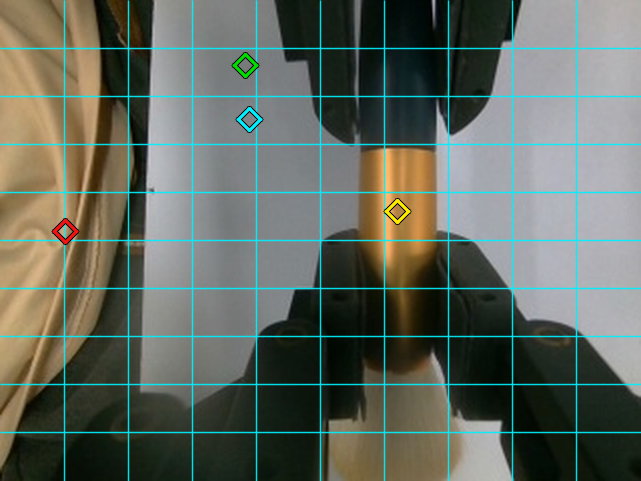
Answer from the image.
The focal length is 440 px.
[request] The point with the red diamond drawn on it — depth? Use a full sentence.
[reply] The point with the red diamond drawn on it is at a depth of 23.2 centimetres.
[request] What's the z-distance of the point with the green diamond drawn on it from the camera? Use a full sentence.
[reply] The photo places the point with the green diamond drawn on it at a depth of 16.3 centimetres.
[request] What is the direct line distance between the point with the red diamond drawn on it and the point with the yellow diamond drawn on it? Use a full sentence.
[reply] The Euclidean distance from the point with the red diamond drawn on it to the point with the yellow diamond drawn on it measures 21.0 centimetres.
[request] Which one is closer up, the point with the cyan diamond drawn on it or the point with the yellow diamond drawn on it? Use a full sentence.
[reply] Between the point with the cyan diamond drawn on it and the point with the yellow diamond drawn on it, the one that comes first in depth is the point with the yellow diamond drawn on it.
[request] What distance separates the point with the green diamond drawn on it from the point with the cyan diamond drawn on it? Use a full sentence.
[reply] A straight line from the point with the green diamond drawn on it to the point with the cyan diamond drawn on it would be 2.0 centimetres long.
